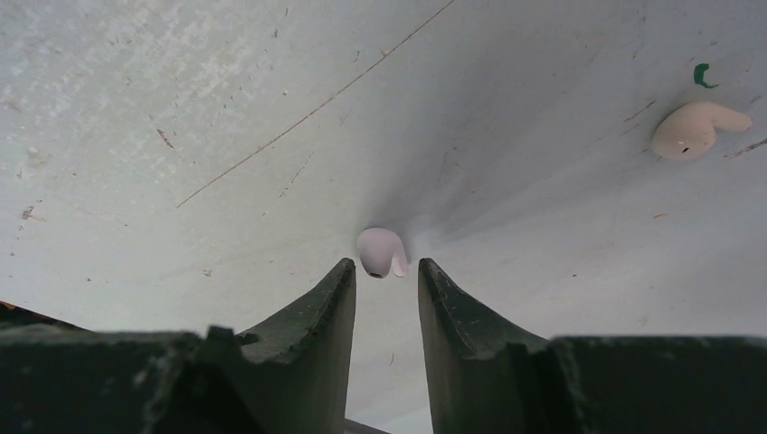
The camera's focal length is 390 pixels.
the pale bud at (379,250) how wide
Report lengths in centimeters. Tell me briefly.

The pale bud at (379,250) is approximately 1.8 centimeters in width.

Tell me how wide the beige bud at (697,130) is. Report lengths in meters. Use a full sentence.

To fit around the beige bud at (697,130), the fingers should spread 0.015 meters.

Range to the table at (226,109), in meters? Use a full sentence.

Along the camera's viewing axis, the table at (226,109) is 0.107 meters out.

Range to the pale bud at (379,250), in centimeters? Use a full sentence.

From the lens, the pale bud at (379,250) is about 14.8 centimeters away.

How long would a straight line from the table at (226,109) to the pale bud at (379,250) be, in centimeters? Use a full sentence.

The pale bud at (379,250) lies at a distance from the table at (226,109) of about 7.2 centimeters.

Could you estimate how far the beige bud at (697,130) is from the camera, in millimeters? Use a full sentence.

Relative to the camera, the beige bud at (697,130) sits at a depth of 116 millimeters.

